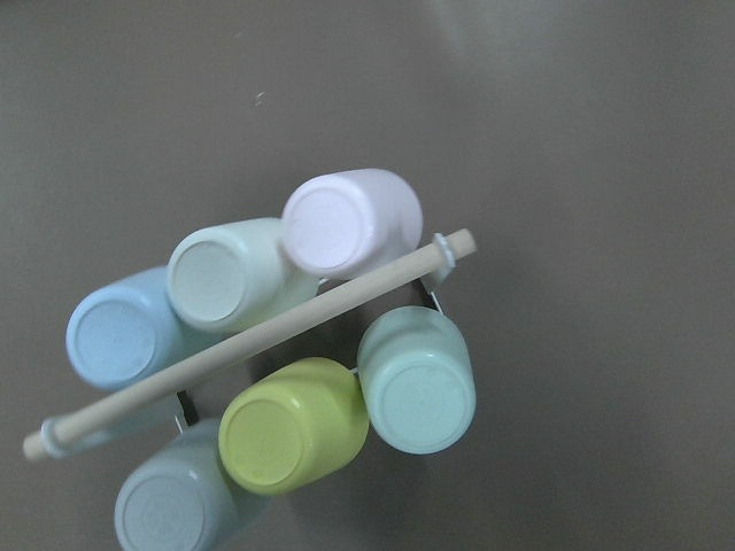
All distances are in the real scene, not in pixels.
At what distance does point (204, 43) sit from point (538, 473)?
0.466m

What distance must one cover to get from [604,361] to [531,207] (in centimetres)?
14.3

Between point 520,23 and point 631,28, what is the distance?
98 millimetres

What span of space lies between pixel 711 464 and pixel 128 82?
1.931ft

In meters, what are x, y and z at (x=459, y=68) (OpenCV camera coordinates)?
(0.082, -0.187, 0.475)

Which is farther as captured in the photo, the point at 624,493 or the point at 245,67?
the point at 245,67

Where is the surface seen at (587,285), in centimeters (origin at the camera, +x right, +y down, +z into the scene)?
(18.6, 0.6, 45.3)

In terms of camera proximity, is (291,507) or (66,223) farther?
(66,223)

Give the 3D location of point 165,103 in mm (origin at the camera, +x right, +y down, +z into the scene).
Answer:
(-177, -154, 469)

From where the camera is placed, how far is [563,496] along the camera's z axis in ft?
1.407

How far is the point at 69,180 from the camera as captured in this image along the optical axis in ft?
1.512

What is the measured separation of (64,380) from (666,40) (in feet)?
1.959

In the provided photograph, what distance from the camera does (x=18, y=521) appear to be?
427 mm

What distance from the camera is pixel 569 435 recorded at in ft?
1.429

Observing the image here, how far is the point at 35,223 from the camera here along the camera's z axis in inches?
17.97

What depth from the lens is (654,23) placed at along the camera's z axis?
18.75 inches

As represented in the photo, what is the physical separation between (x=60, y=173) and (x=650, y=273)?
0.513 m

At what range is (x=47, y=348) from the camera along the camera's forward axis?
444 mm

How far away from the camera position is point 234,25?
477 mm

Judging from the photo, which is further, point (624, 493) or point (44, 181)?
point (44, 181)

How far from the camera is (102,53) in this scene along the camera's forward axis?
47.5 cm
